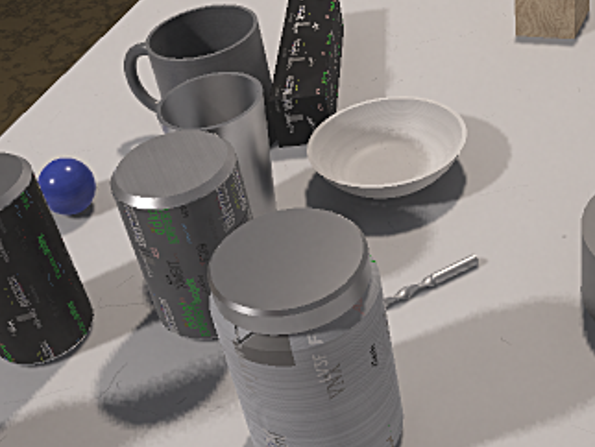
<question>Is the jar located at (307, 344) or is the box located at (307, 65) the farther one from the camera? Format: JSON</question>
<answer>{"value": "box"}</answer>
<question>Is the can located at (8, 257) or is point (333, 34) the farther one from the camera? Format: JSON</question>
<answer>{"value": "point (333, 34)"}</answer>
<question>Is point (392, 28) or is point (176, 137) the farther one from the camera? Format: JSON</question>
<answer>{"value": "point (392, 28)"}</answer>
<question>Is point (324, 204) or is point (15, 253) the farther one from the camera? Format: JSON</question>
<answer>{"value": "point (324, 204)"}</answer>
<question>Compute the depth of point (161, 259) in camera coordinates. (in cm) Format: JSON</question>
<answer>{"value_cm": 53.9}</answer>
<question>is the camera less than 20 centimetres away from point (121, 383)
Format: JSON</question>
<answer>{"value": false}</answer>
